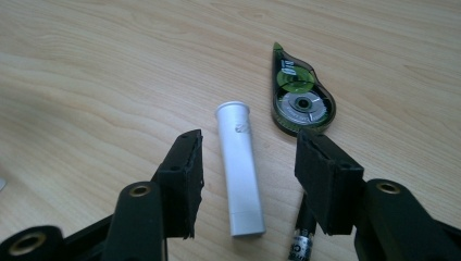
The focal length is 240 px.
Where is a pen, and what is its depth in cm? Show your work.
Location: (306, 223)
Opposite edges: (296, 227), (314, 231)
Size in the image = √((314 − 296)² + (231 − 227)²) = 18 px
Physical size ≈ 1.0 cm
Distance = focal length × physical size / size in the image = 240 × 1.0 / 18 = 13.3 cm
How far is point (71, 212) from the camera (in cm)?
15.6
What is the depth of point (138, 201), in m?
0.062
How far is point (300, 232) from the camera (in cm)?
13.7
